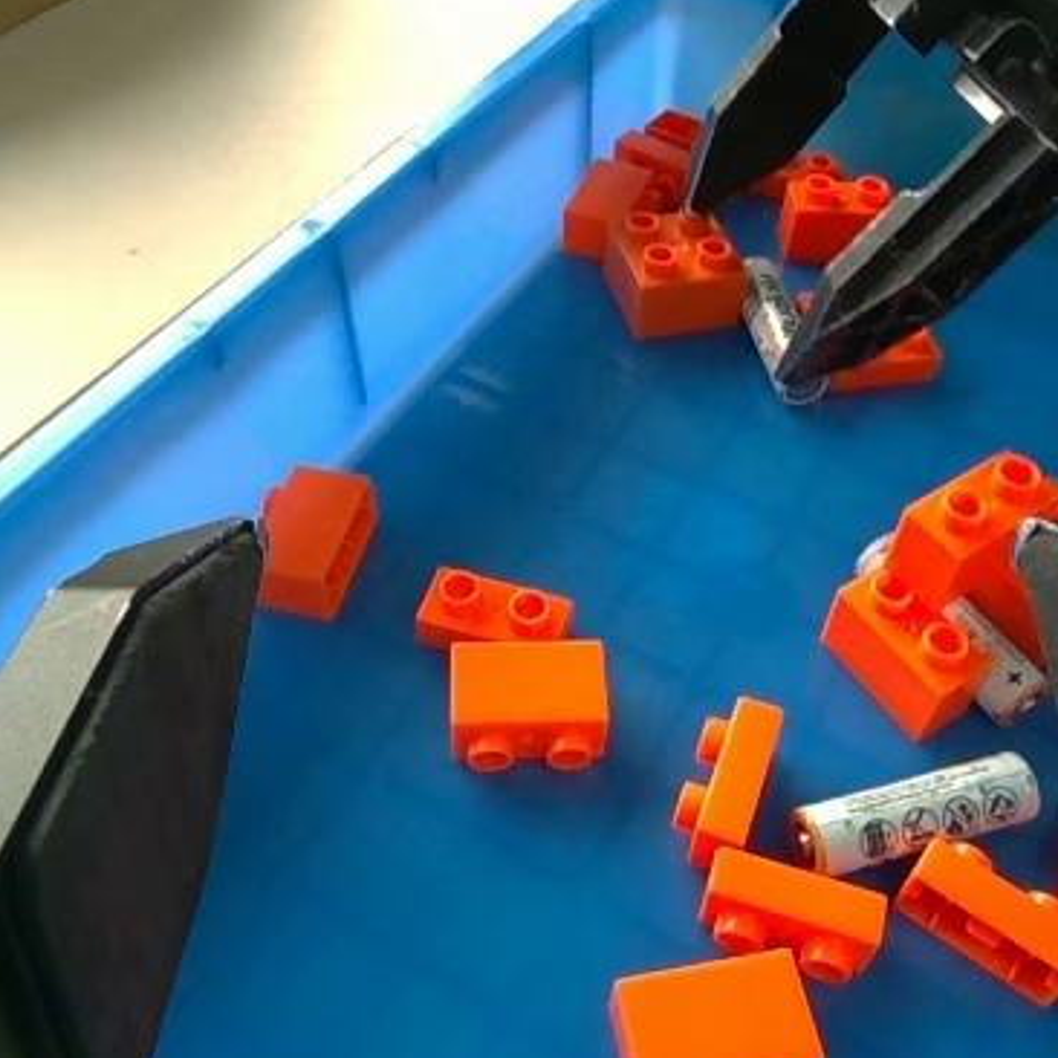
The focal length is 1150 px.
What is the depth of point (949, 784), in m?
0.203
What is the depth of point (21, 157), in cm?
35.7
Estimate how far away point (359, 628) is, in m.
0.240
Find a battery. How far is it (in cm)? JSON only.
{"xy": [871, 828], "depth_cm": 19.9}
